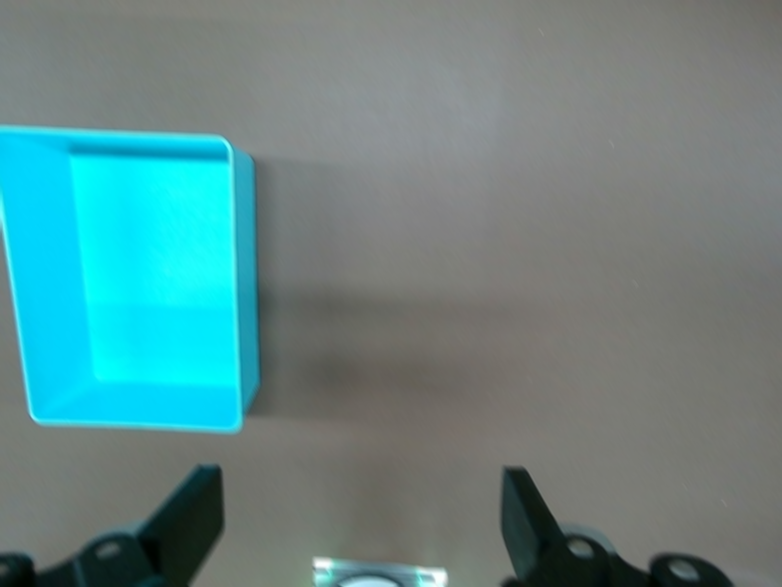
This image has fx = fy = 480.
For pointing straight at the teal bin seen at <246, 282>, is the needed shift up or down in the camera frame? The answer is up.
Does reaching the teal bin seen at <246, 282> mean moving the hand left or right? I'd say left.
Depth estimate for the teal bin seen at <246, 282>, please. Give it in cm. I'd estimate 54.9cm.
